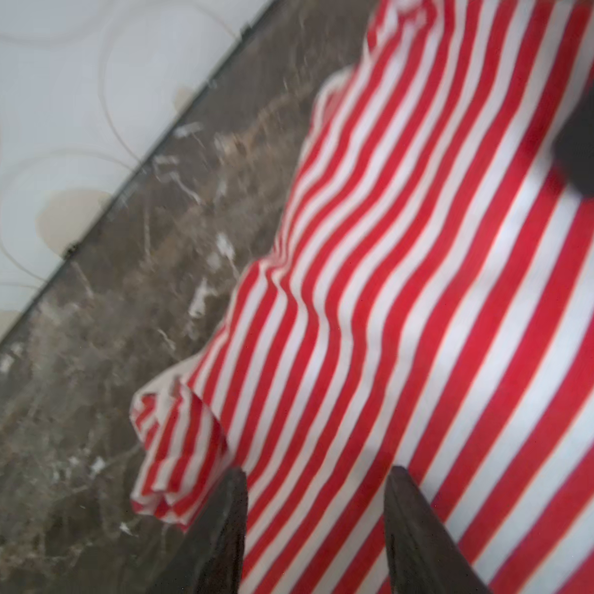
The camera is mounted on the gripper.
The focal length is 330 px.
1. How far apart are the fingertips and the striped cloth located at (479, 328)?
About 6.2 centimeters from the striped cloth located at (479, 328).
